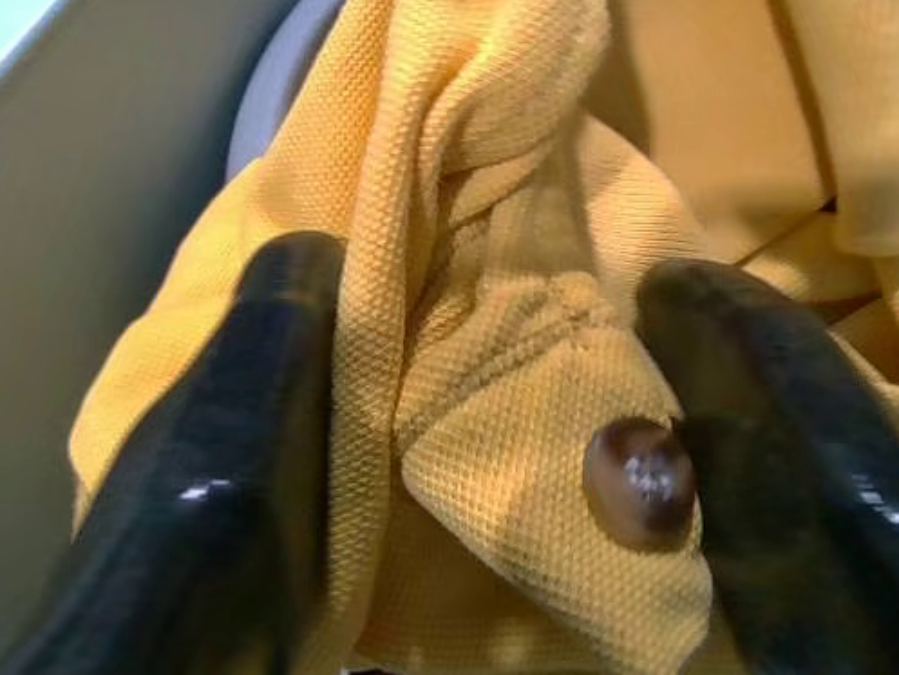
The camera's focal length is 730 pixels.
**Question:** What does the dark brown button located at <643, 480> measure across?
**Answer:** 1.1 centimeters

